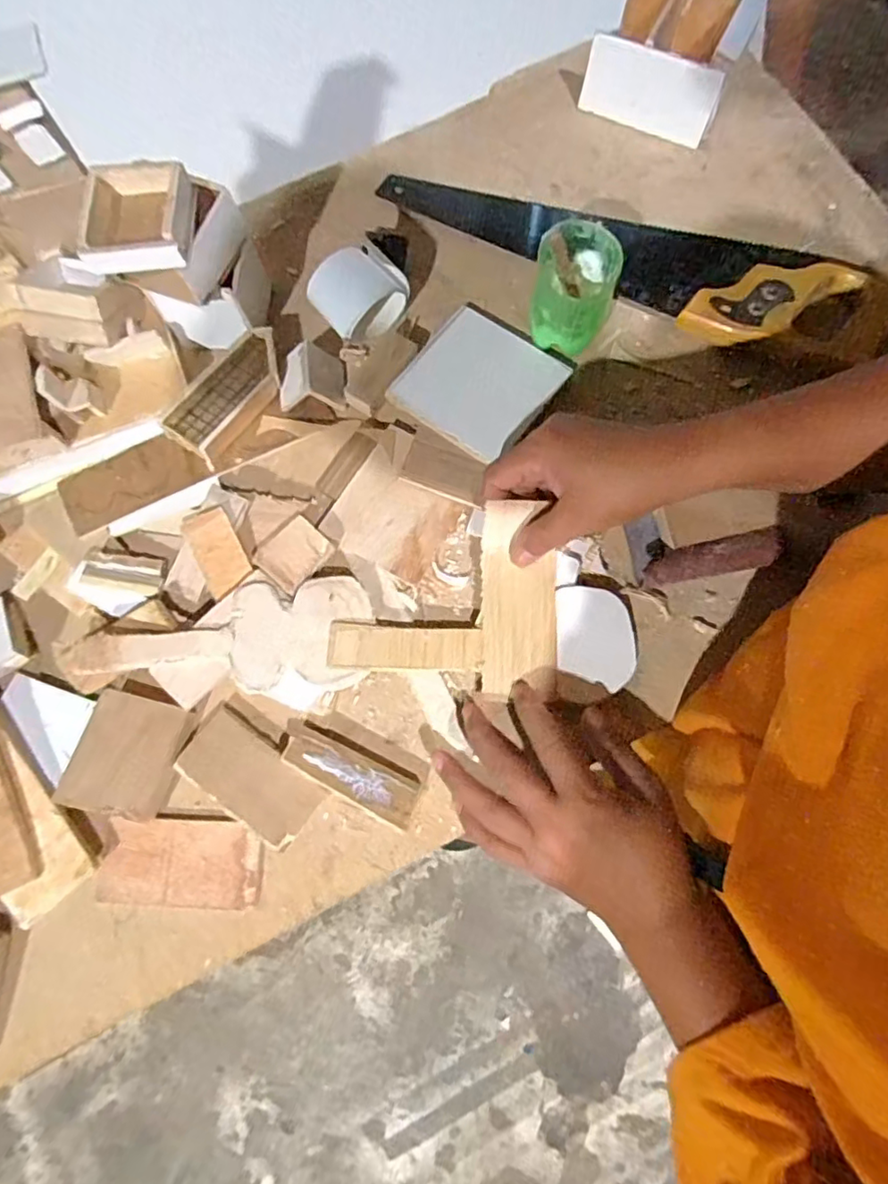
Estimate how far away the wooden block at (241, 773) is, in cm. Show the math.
Edge pixels: (199, 726), (309, 819)
Physical size ≈ 9.2 cm
Size in pixels = √((309 - 199)² + (819 - 726)²) = 144 px
Focal length ≈ 590 px
Distance from the camera = focal length · physical size / size in pixels = 590 · 9.2 / 144 = 37.7 cm
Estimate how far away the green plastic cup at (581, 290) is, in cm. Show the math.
Edge pixels: (591, 220), (555, 354)
Physical size ≈ 10.0 cm
Size in pixels = √((591 - 555)² + (354 - 220)²) = 139 px
Distance from the camera = focal length · physical size / size in pixels = 590 · 10.0 / 139 = 42.4 cm
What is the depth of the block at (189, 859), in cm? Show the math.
Edge pixels: (96, 870), (262, 878)
Physical size ≈ 10.4 cm
Size in pixels = √((262 - 96)² + (878 - 870)²) = 166 px
Distance from the camera = focal length · physical size / size in pixels = 590 · 10.4 / 166 = 37.0 cm
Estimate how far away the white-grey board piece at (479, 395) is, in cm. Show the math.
Edge pixels: (518, 331), (437, 435)
Physical size ≈ 9.9 cm
Size in pixels = √((518 - 437)² + (435 - 331)²) = 132 px
Distance from the camera = focal length · physical size / size in pixels = 590 · 9.9 / 132 = 44.2 cm
